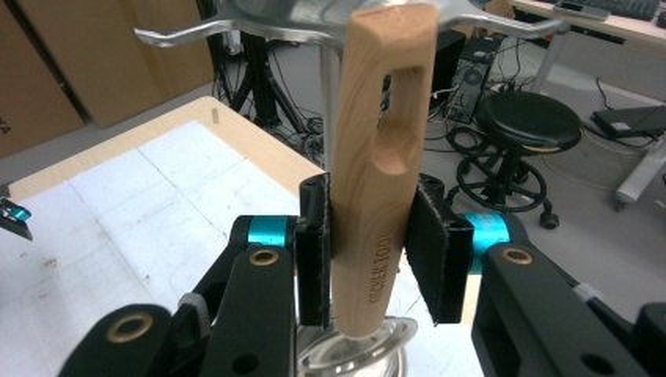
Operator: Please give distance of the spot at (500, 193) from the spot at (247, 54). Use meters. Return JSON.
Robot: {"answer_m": 1.19}
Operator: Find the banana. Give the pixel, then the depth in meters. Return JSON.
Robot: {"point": null, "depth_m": null}
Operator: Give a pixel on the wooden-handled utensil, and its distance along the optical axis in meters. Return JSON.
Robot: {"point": [380, 148], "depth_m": 0.08}
